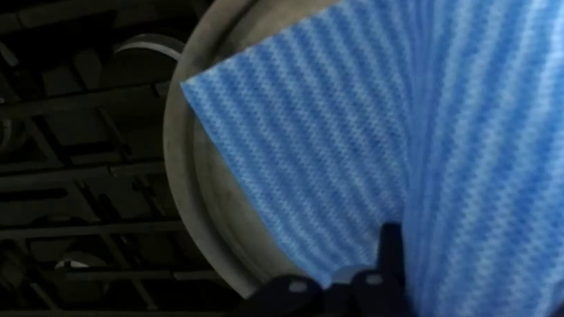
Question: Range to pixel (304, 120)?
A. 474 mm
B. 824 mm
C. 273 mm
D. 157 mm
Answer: D

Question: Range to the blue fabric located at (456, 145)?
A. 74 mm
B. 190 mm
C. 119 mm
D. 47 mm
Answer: C

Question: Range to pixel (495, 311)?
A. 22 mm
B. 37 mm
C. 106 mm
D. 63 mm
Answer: C

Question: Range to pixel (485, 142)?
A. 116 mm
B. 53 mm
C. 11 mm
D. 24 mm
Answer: A

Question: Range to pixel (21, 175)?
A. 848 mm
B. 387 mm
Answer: B

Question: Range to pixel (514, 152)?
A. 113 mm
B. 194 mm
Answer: A

